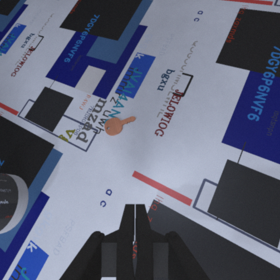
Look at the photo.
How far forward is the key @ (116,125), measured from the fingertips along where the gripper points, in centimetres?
About 7.2 cm.
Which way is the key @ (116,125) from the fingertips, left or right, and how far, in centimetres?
2.3 cm to the left.
